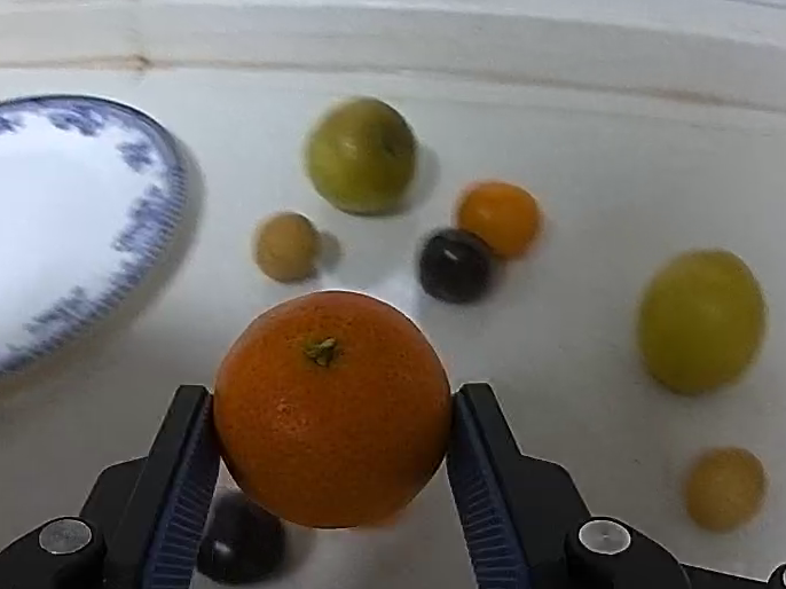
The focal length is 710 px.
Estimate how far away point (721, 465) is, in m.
0.18
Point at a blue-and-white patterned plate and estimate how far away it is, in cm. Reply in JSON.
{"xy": [25, 213], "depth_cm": 32.5}
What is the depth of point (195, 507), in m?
0.10
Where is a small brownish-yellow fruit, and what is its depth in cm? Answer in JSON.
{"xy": [725, 487], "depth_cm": 17.7}
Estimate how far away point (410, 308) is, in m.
0.27
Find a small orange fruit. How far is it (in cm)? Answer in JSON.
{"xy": [331, 394], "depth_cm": 10.3}
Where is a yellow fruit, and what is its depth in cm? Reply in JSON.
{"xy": [700, 306], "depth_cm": 20.7}
